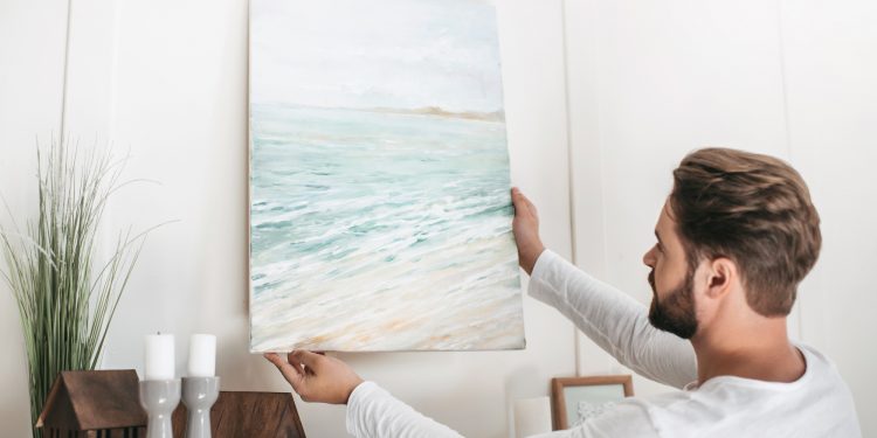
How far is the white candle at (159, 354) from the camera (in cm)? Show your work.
Opposite edges: (160, 333), (160, 380)
Real size ~ 8.1 cm
Apparent size = 380 - 333 = 47 px
Focal length ~ 830 px
Depth = focal length * real size / apparent size = 830 * 8.1 / 47 = 143.0 cm
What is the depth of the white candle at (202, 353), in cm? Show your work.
Opposite edges: (203, 333), (201, 377)
Real size ~ 7.9 cm
Apparent size = sqrt((203 - 201)**2 + (377 - 333)**2) = 44 px
Depth = focal length * real size / apparent size = 830 * 7.9 / 44 = 149.0 cm
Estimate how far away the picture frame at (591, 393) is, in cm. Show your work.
Opposite edges: (550, 398), (633, 394)
Real size ~ 21.9 cm
Apparent size = sqrt((633 - 550)**2 + (398 - 394)**2) = 83 px
Depth = focal length * real size / apparent size = 830 * 21.9 / 83 = 219.0 cm
